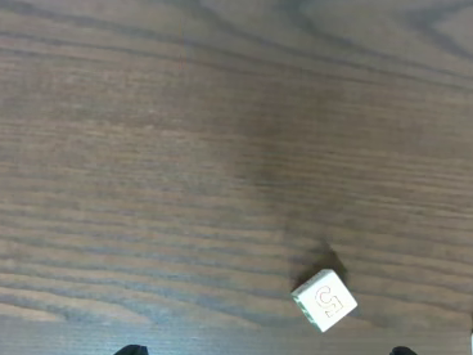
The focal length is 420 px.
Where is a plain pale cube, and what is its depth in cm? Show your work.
Pixel: (324, 300)
Edges: (310, 279), (340, 320)
Apparent span = √((340 - 310)² + (320 - 279)²) = 51 px
Physical span ≈ 3.4 cm
Distance = focal length · physical span / apparent span = 420 · 3.4 / 51 = 28.0 cm
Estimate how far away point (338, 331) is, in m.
0.308
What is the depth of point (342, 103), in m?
0.330
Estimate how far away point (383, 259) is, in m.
0.318
